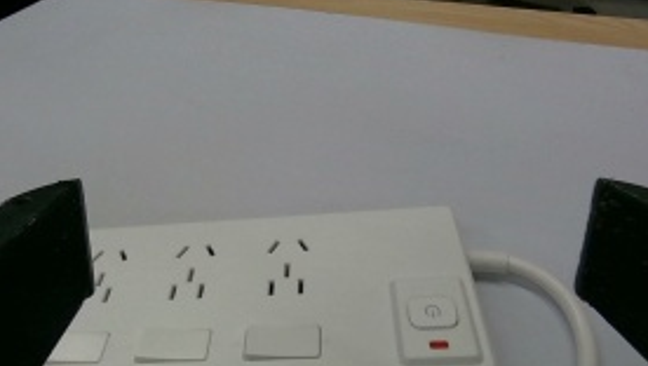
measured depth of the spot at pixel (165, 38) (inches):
19.4
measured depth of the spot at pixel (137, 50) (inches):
18.9
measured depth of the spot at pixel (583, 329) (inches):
8.4
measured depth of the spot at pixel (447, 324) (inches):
7.8
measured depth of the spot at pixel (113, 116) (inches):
15.3
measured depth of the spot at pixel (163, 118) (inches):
14.9
